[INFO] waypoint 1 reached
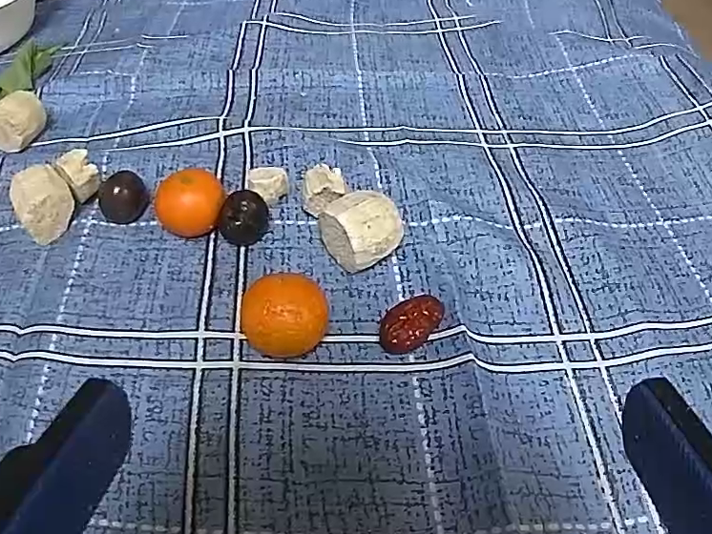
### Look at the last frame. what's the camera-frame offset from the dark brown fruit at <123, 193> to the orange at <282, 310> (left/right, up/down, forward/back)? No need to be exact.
right: 93 mm, down: 47 mm and back: 60 mm

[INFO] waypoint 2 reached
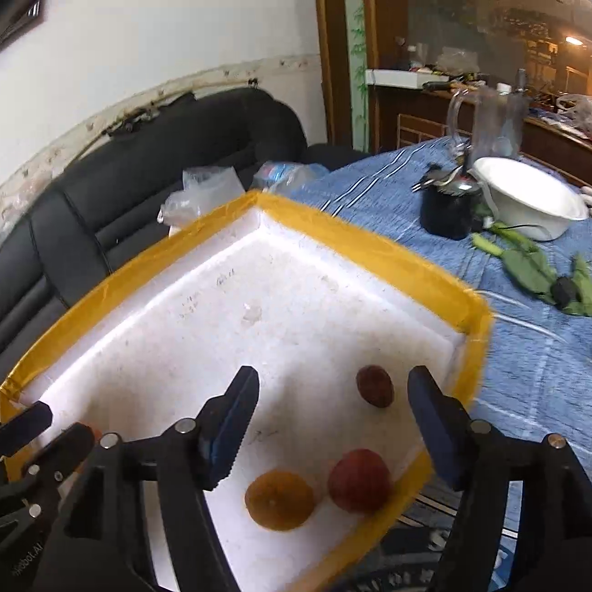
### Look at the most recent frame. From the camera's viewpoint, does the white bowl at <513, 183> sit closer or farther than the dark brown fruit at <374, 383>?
farther

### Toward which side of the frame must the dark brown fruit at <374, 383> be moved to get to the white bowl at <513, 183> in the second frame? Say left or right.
right

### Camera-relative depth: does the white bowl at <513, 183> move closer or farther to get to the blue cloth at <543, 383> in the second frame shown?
closer

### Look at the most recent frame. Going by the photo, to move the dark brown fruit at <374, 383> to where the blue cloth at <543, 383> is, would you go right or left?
right

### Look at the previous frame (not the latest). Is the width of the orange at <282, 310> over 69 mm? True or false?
false

